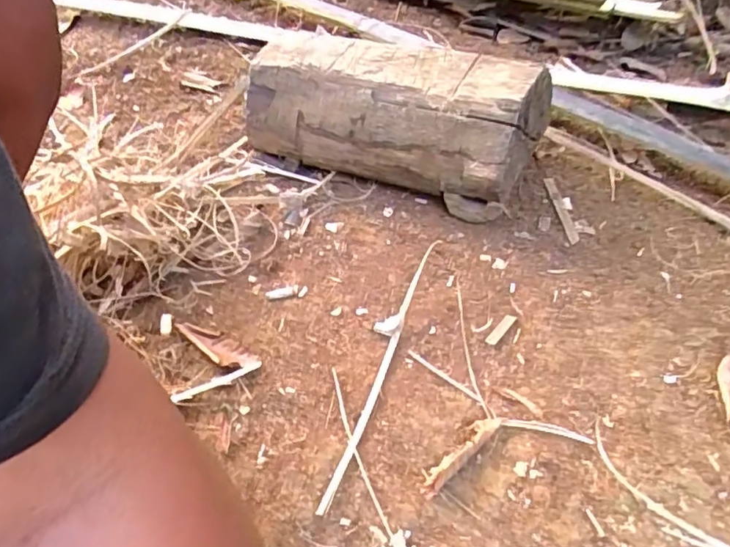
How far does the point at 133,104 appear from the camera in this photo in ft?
2.582

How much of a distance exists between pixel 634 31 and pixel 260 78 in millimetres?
623

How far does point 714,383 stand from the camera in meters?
0.464

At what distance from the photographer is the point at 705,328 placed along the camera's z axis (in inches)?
19.61

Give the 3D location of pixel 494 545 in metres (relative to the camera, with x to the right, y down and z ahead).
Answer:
(0.087, 0.185, 0.398)

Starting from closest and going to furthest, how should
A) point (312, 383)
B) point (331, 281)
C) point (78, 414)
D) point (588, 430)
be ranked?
point (78, 414) < point (588, 430) < point (312, 383) < point (331, 281)

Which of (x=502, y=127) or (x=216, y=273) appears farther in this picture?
(x=216, y=273)

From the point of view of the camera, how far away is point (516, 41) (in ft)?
3.055

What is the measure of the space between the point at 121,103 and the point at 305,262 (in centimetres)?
41.3

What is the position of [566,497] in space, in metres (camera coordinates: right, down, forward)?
(0.141, 0.157, 0.413)

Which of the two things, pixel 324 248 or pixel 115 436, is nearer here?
pixel 115 436

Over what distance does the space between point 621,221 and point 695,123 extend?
235mm

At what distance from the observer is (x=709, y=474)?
41.6 centimetres

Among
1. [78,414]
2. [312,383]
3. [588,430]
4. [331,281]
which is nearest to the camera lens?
[78,414]

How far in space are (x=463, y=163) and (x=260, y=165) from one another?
0.240 meters

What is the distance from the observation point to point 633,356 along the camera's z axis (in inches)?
18.98

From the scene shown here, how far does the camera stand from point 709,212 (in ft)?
1.940

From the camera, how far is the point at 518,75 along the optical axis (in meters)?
0.547

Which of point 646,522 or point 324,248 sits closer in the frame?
point 646,522

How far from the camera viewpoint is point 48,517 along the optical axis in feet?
0.538

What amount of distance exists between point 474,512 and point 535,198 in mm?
332

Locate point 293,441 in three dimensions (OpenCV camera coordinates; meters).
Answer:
(-0.058, 0.134, 0.460)

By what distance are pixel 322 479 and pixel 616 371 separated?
249 millimetres
